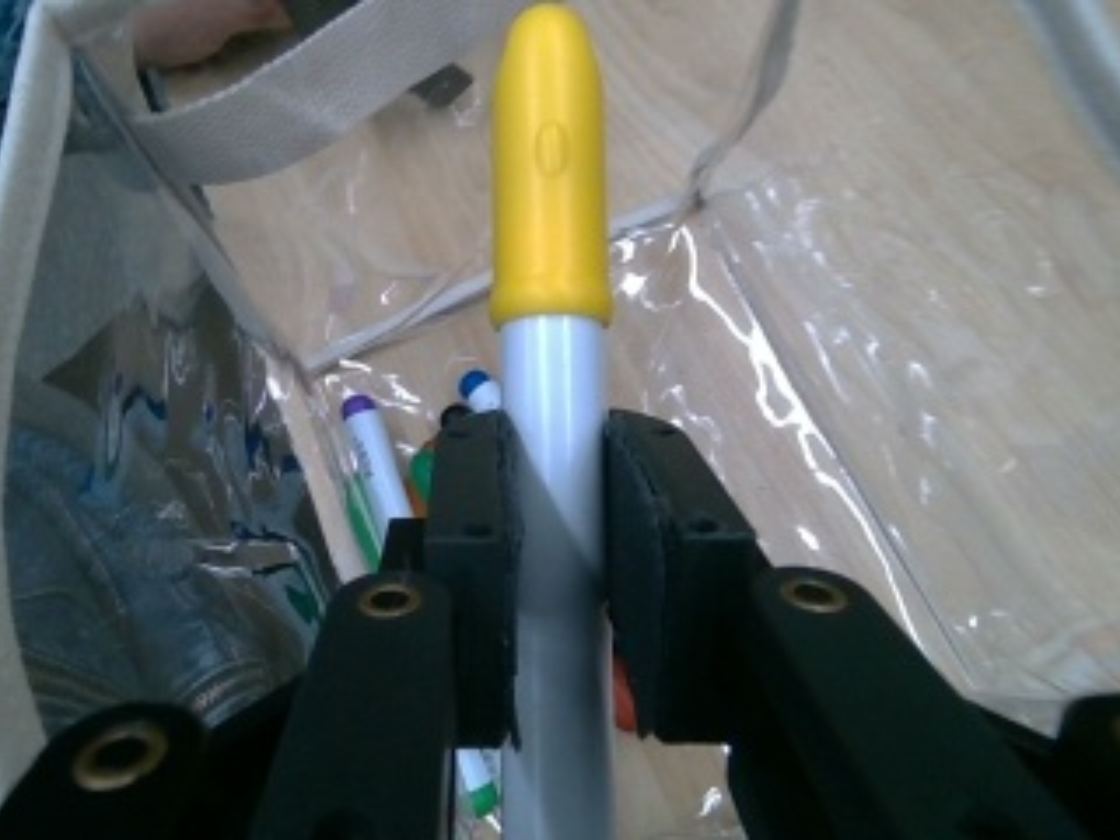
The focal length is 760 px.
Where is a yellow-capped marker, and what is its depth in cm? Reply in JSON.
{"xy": [547, 85], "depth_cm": 12.1}
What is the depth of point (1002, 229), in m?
0.33
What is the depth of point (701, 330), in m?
0.33
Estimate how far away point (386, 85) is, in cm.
20.2
